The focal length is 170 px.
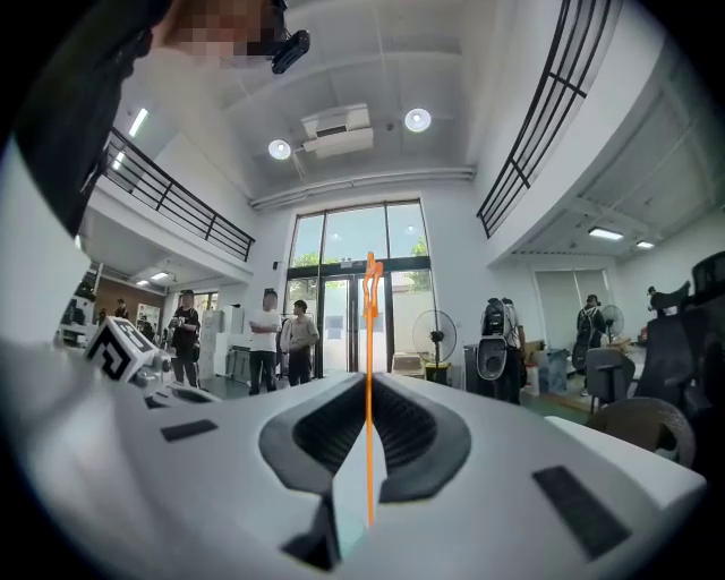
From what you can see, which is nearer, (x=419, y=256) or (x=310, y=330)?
(x=310, y=330)

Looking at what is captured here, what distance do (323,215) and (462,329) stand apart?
4.70 m

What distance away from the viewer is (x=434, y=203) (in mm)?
3964

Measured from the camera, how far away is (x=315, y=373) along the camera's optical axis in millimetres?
3618

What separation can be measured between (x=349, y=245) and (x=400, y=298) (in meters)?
1.91

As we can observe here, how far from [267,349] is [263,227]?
13.446 feet

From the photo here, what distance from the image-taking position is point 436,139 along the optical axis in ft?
11.80

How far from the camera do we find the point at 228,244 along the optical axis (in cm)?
367.3

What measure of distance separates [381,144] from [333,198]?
201.8 centimetres

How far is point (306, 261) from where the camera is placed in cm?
443.5

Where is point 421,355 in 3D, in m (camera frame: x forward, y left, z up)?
(2.834, -0.951, -1.212)

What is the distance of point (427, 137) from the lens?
3.57 metres

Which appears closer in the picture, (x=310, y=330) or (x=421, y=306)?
(x=310, y=330)

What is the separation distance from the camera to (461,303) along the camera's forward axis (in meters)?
3.25

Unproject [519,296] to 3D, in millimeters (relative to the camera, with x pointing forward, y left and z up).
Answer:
(3006, -3301, -203)

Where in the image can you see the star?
(369, 278)

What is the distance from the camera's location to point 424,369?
2812mm

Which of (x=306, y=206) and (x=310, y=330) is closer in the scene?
(x=310, y=330)
